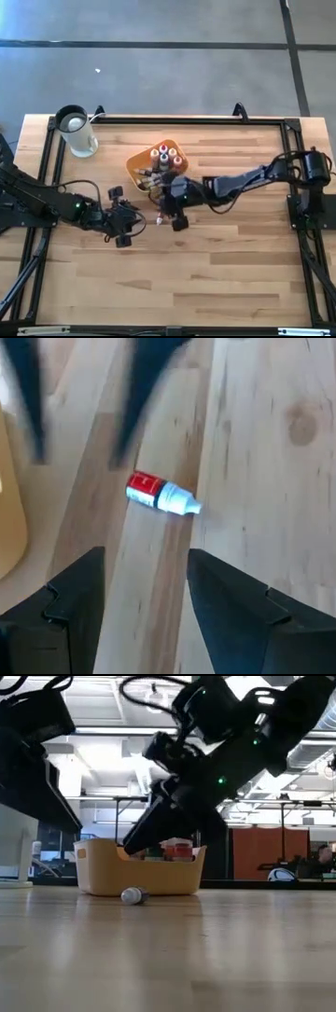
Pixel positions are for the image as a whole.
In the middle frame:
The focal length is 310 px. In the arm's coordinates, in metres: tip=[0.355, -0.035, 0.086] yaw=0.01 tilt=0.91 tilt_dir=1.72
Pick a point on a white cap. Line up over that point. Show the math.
White cap: at (164, 496)
Going straight down, the gripper lands at: (164, 613)
Offset right in the picture: about 0.006 m
Offset up in the picture: about 0.068 m
Picture right, in the arm's axes = (cos(yaw), sin(yaw)) = (cos(0.01), sin(0.01)) = (1.000, 0.010)
Picture up, in the arm's axes = (-sin(yaw), cos(yaw)) = (-0.010, 1.000)
Move = offset right * picture right + offset up * picture up = 0.006 * (1.000, 0.010) + 0.068 * (-0.010, 1.000) = (0.005, 0.068) m
Target = tip + move = (0.355, -0.035) + (0.005, 0.068) = (0.360, 0.033) m
Length of the move = sqrt(0.005^2 + 0.068^2) = 0.068 m
Already lined up (within 0.02 m)? 0.068 >= 0.02, so no
